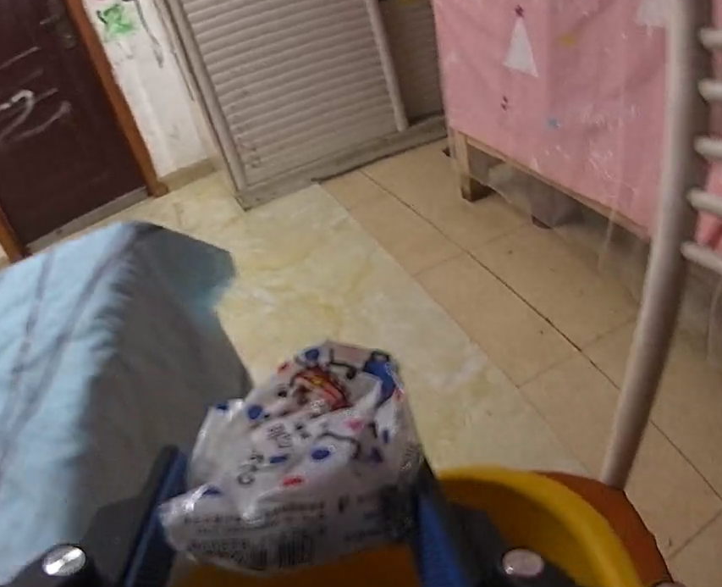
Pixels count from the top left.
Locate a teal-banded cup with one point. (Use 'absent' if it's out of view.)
absent
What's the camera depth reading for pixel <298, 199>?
Around 203cm
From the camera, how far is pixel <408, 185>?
Around 194cm
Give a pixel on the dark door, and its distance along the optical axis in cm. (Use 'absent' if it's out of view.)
<3, 59>, 184cm
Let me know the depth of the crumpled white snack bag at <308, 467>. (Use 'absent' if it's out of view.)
Around 9cm
